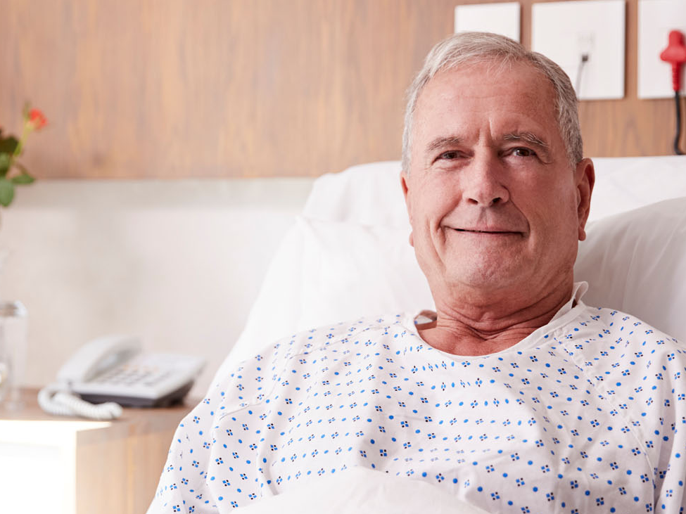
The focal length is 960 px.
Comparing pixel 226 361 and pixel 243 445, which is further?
pixel 226 361

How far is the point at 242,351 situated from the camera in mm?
1440

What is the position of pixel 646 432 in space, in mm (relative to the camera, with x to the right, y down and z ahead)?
(314, 182, 1000)

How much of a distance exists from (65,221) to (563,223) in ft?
4.16

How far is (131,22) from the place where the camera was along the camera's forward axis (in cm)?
200

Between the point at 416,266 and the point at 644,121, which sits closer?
the point at 416,266

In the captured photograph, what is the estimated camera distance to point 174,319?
2.00 metres

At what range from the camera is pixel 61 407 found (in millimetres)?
1609

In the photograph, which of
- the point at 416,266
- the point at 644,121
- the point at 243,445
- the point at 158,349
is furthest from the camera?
the point at 158,349

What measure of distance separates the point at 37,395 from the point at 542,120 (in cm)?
119

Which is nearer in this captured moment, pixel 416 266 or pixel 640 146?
pixel 416 266

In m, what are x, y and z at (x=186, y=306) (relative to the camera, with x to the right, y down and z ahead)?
(-0.33, 0.10, 1.99)

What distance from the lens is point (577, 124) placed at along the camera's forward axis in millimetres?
1227

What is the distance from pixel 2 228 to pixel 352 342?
1226mm

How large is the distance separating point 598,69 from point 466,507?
3.35 feet

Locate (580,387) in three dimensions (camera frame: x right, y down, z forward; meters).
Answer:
(0.26, 0.14, 1.07)

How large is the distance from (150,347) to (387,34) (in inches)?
31.9

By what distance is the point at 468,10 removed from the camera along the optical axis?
176 cm

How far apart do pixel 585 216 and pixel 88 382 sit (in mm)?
930

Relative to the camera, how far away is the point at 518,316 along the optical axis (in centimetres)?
122

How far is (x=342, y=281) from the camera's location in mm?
1400

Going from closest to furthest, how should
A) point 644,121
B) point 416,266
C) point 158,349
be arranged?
point 416,266, point 644,121, point 158,349

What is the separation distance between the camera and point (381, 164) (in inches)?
64.7
